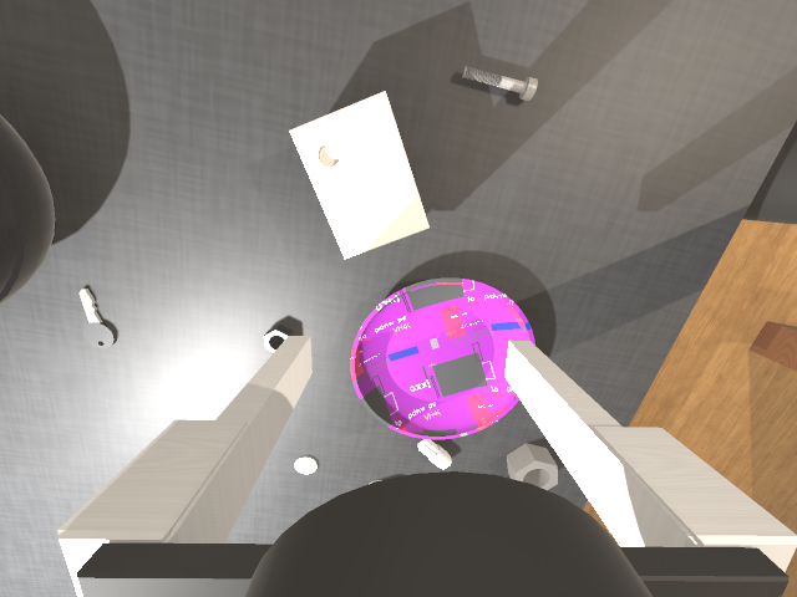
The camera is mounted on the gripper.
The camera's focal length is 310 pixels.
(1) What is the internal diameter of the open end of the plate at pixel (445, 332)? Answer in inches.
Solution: 5.4
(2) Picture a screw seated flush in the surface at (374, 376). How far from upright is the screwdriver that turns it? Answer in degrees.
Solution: 27
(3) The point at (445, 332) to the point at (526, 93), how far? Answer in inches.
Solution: 6.6
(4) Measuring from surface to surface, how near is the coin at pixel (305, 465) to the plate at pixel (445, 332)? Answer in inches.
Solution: 3.4
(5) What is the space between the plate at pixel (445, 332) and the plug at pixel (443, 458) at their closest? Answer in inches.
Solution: 0.6
